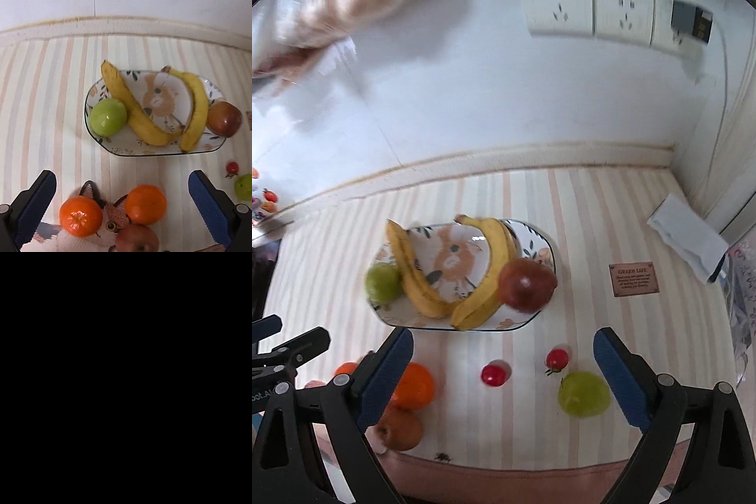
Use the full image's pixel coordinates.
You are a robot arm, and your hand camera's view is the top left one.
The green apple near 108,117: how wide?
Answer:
6.3 centimeters.
